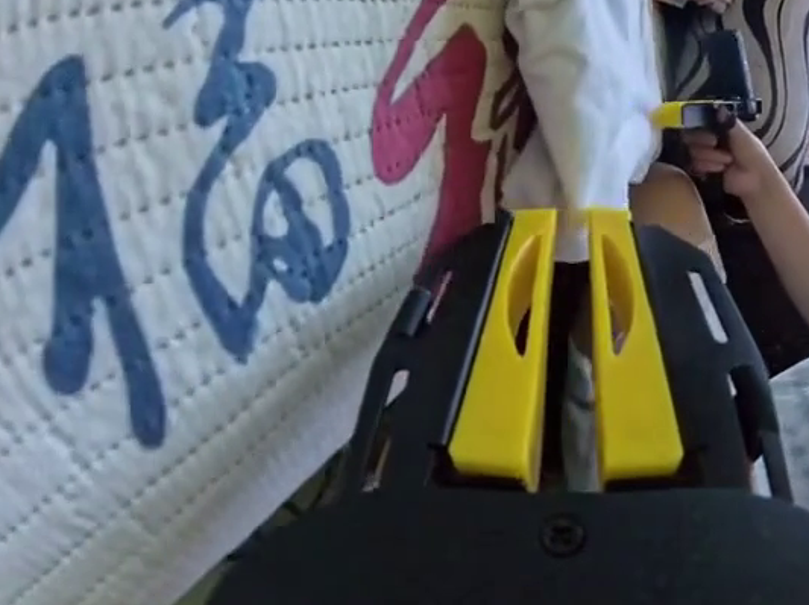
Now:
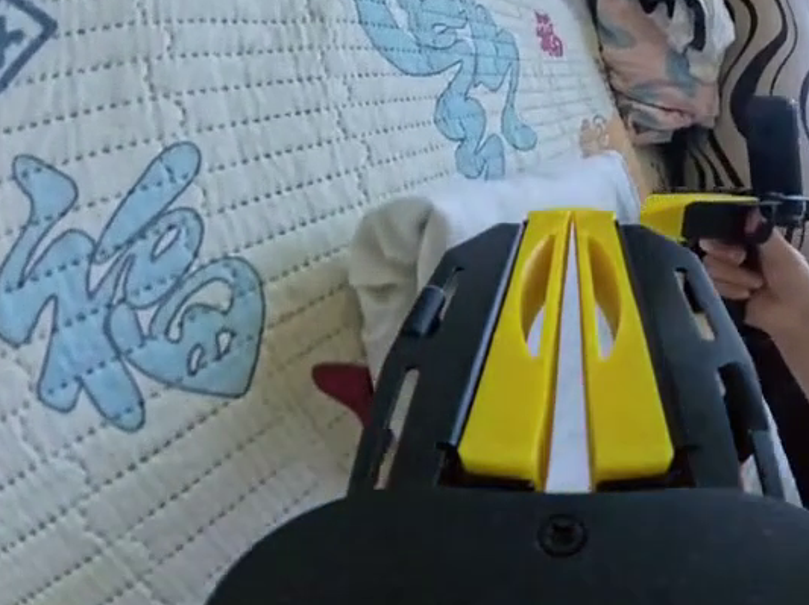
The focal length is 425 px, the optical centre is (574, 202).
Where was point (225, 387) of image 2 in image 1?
out of view
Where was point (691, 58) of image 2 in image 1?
out of view
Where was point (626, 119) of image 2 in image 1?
out of view
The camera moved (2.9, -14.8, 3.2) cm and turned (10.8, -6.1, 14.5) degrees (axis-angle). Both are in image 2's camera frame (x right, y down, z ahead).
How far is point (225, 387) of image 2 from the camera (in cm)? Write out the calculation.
Match in image 1: out of view, so can't triangulate
Depth by eye ≈ 10.2 cm
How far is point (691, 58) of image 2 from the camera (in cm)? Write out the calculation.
Match in image 1: out of view, so can't triangulate
Depth by eye ≈ 62.5 cm
